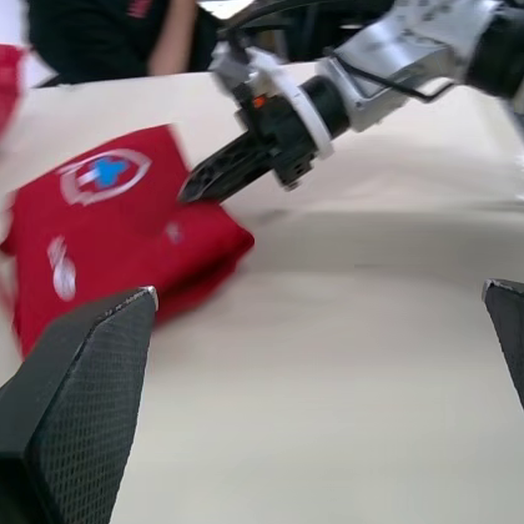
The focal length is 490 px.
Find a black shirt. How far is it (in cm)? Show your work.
Location: (97, 5)
Edges: (29, 18), (164, 18)
Size in the image = 164 − 29 = 135 px
Actual size ≈ 25.0 cm
Distance = focal length × actual size ÷ size in the image = 490 × 25.0 ÷ 135 = 90.7 cm
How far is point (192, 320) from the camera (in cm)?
32.4
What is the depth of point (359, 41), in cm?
33.9
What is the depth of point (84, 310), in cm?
8.1
